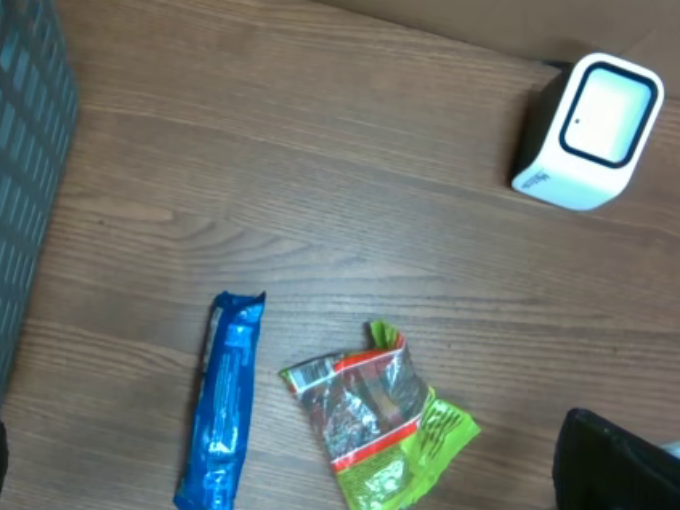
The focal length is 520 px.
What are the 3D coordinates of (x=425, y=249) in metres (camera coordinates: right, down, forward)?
(0.082, -0.006, 0.526)

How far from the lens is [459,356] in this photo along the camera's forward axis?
1.691 ft

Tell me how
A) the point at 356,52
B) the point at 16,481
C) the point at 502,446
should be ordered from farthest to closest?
the point at 356,52 > the point at 502,446 > the point at 16,481

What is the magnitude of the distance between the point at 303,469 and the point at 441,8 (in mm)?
467

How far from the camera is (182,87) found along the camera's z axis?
496mm

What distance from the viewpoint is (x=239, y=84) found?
0.511m

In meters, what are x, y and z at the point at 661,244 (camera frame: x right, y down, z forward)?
(0.334, -0.011, 0.591)

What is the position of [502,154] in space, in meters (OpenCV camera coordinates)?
(0.166, -0.104, 0.565)

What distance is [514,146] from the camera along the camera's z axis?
57.0cm

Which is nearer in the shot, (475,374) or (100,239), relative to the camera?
(100,239)

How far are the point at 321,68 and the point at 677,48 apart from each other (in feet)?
1.153

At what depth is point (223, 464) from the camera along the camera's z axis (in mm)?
412

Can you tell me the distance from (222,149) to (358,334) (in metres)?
0.219

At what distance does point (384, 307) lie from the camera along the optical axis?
0.506 meters

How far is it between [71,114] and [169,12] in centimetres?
16.0

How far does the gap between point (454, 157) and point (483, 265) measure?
0.113m

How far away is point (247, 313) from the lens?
43.0 cm

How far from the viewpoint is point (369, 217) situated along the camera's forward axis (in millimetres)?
518

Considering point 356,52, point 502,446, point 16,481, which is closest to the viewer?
point 16,481

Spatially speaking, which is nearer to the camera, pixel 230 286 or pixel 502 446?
pixel 230 286

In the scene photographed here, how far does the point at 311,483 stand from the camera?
46.3 centimetres

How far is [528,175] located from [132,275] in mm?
387
